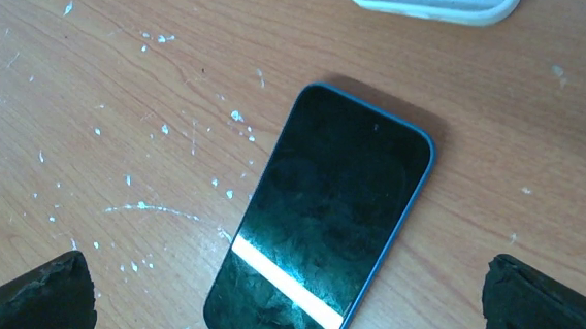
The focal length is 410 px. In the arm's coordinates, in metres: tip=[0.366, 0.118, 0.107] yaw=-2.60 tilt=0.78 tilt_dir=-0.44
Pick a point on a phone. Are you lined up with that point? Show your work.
Phone: pixel (349, 166)
Where the gripper would land, going straight down: (387, 232)
Offset right in the image ≈ -0.016 m
Offset up in the image ≈ 0.028 m
Image right, in the arm's axes = (cos(yaw), sin(yaw)) = (cos(-2.60), sin(-2.60)) = (-0.857, -0.516)
Image up, in the arm's axes = (-sin(yaw), cos(yaw)) = (0.516, -0.857)
Move = offset right · image right + offset up · image up = -0.016 · (-0.857, -0.516) + 0.028 · (0.516, -0.857) = (0.028, -0.016) m
Goal = tip + move = (0.366, 0.118) + (0.028, -0.016) = (0.394, 0.102) m
Distance to move = √(0.028² + (-0.016)²) = 0.032 m
Lined up (within 0.02 m)? 0.032 ≥ 0.02, so no
